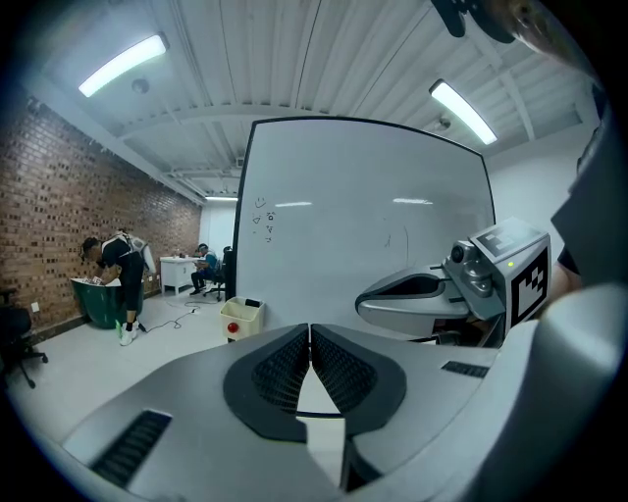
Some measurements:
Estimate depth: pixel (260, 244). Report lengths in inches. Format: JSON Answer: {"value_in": 19.6}
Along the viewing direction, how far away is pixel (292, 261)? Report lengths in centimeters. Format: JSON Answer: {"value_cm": 49.0}
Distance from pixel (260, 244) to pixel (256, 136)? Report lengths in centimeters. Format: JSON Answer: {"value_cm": 45.8}
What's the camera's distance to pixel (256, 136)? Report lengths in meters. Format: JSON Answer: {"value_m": 0.512}
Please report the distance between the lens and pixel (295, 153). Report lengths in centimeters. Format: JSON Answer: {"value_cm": 50.0}
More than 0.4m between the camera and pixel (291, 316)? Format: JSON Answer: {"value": true}
